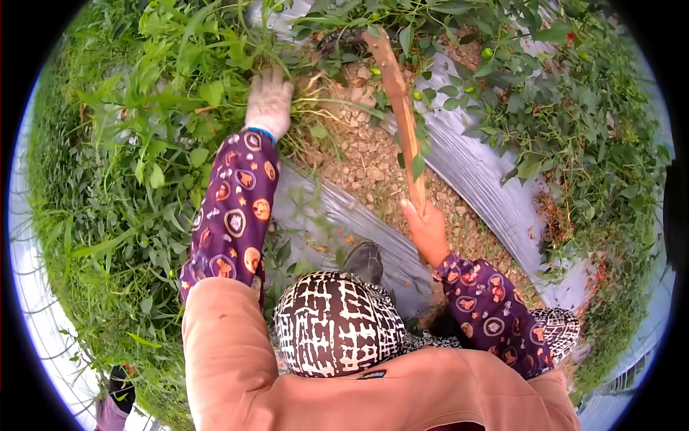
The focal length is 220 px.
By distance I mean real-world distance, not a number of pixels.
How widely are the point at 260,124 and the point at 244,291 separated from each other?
0.297 meters

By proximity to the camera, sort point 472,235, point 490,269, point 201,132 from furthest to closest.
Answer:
1. point 472,235
2. point 201,132
3. point 490,269

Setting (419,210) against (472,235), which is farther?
(472,235)

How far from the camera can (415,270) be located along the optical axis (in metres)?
0.596

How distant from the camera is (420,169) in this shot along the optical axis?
345mm

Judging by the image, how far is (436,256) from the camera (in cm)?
37.1

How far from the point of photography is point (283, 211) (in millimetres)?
522

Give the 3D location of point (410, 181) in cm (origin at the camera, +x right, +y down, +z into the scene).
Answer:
(10.9, -6.0, 36.3)

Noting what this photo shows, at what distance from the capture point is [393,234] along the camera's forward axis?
0.571 meters

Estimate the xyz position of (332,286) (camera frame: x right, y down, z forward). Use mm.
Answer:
(-13, 65, 197)

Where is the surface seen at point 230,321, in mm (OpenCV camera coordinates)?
(-111, 101, 174)

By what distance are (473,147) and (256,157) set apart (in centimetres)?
44.9

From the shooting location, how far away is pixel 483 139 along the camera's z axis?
413mm

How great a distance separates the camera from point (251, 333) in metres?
0.179

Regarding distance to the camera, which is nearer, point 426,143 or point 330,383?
point 330,383

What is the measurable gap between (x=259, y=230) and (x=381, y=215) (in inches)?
13.54

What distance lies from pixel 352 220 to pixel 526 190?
484 millimetres

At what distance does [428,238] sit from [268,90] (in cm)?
42.3

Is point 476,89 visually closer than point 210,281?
No

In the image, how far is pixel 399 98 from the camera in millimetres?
296

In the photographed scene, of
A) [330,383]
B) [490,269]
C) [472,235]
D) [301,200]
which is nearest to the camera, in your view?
[330,383]

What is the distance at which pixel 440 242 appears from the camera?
36.9 centimetres

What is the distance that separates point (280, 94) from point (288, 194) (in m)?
0.231
